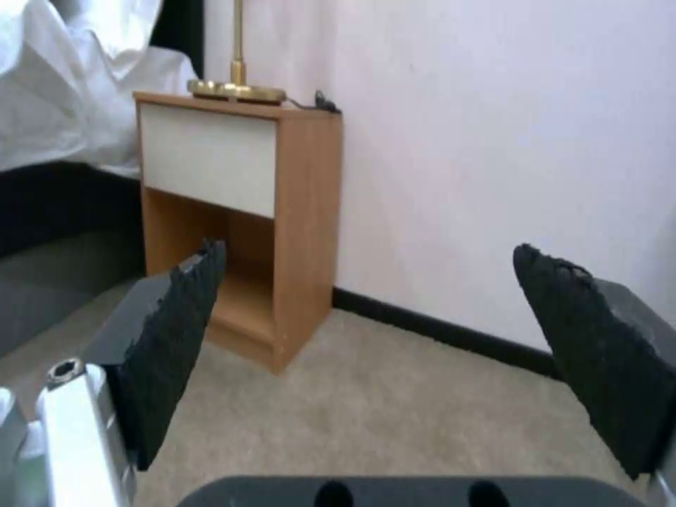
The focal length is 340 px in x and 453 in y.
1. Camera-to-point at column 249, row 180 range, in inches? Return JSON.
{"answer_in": 27.7}
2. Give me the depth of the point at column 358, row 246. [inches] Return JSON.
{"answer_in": 39.4}
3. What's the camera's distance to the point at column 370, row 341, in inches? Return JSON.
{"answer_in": 36.6}
